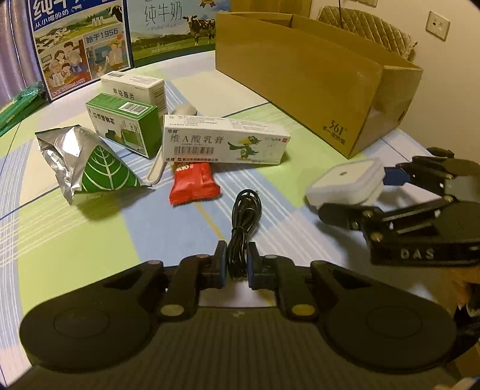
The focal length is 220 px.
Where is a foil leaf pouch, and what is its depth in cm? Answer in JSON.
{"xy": [85, 165], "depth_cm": 17.4}
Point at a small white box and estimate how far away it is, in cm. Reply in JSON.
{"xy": [190, 138], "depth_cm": 18.9}
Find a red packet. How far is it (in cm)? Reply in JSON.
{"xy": [194, 183], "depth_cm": 20.1}
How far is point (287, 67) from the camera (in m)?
0.268
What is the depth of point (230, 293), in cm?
15.5
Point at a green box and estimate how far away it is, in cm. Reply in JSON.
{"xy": [130, 124], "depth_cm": 21.1}
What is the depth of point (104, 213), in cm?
19.3
